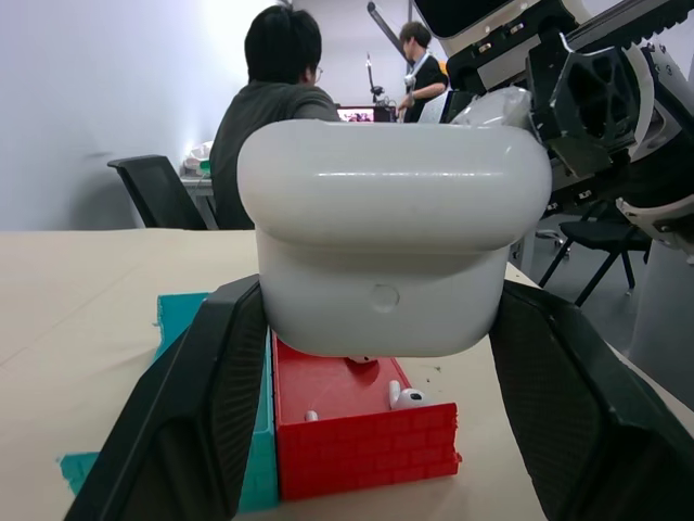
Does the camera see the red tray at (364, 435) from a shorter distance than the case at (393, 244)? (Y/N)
N
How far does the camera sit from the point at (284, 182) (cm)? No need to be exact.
about 7 cm
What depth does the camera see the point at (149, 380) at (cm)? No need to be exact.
about 6 cm
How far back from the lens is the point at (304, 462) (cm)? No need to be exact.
about 18 cm
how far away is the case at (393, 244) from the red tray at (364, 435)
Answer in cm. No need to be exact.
about 13 cm
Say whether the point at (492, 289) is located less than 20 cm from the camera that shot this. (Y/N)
Y
